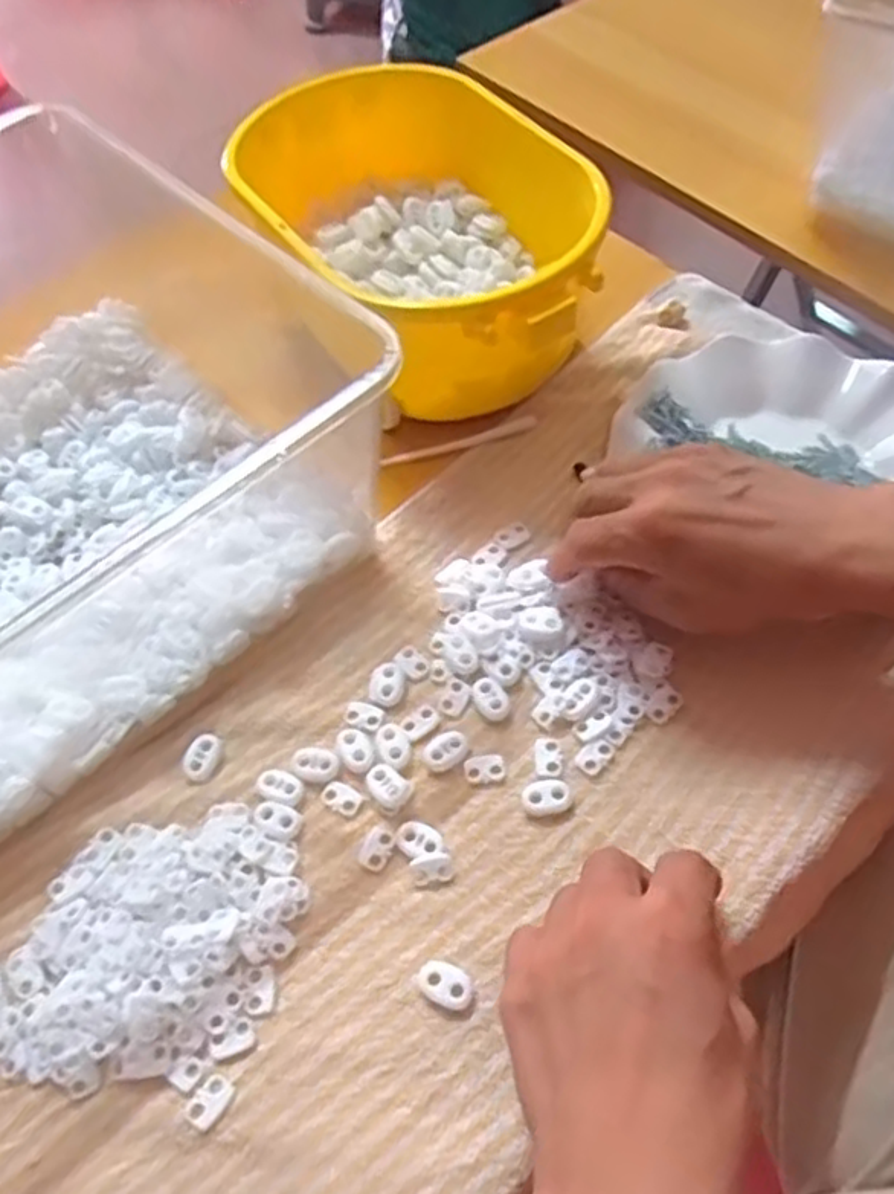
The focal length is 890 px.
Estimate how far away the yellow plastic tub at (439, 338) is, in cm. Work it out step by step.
Opposite edges: (306, 80), (539, 387)
Actual size ≈ 23.0 cm
Size in the image = √((539 - 306)² + (387 - 80)²) = 385 px
Depth = focal length · actual size / size in the image = 890 · 23.0 / 385 = 53.2 cm
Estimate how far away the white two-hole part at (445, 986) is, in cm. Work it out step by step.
Opposite edges: (417, 986), (473, 986)
Actual size ≈ 2.3 cm
Size in the image = 473 - 417 = 56 px
Depth = focal length · actual size / size in the image = 890 · 2.3 / 56 = 36.6 cm
